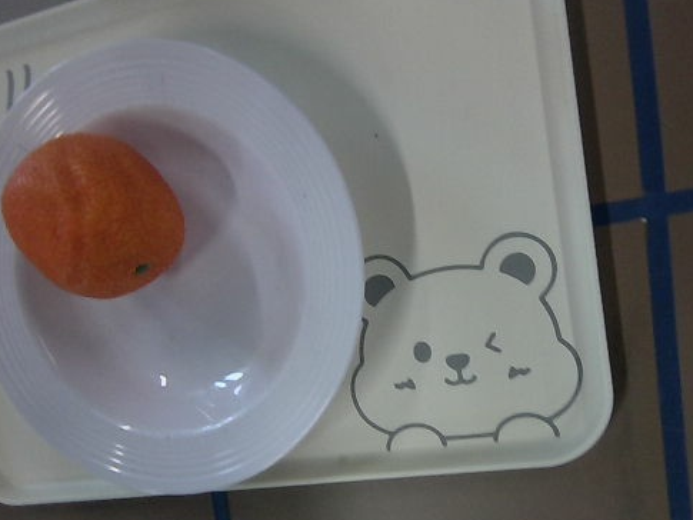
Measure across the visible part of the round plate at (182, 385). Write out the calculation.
Actual size ≈ 23.1 cm
Edges: (165, 40), (165, 492)
Apparent size = 492 − 40 = 452 px
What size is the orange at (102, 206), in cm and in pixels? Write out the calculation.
Actual size ≈ 6.8 cm
Edges: (38, 270), (147, 162)
Apparent size = √((147 − 38)² + (270 − 162)²) = 153 px
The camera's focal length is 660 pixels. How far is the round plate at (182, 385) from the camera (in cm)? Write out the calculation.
Distance = focal length × actual size / apparent size = 660 × 23.1 / 452 = 33.7 cm
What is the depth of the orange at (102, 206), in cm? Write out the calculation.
Distance = focal length × actual size / apparent size = 660 × 6.8 / 153 = 29.3 cm
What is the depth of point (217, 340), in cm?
35.6
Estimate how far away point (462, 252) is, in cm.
31.9
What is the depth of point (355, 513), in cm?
35.3
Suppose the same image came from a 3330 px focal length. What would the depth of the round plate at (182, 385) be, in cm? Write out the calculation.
Distance = focal length × actual size / apparent size = 3330 × 23.1 / 452 = 170.2 cm
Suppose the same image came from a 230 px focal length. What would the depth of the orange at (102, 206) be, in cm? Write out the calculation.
Distance = focal length × actual size / apparent size = 230 × 6.8 / 153 = 10.2 cm
